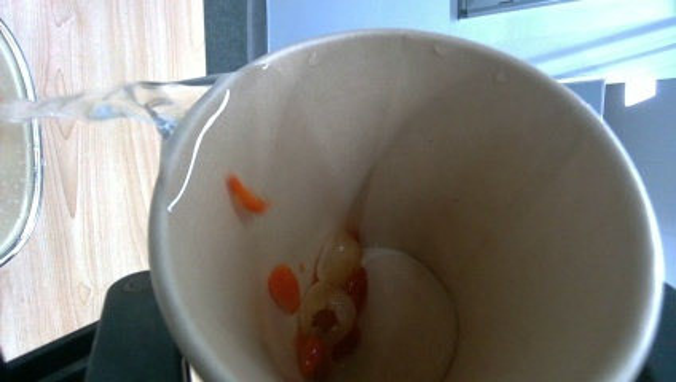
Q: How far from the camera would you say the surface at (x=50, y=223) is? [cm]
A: 29.8 cm
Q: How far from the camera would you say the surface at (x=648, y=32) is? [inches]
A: 43.9 in
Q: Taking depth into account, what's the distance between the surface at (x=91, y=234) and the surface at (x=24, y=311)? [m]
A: 0.077 m
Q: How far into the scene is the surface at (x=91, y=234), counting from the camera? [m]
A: 0.331 m
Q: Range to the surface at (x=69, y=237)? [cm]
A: 31.3 cm
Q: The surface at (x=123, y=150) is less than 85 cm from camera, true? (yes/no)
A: Yes
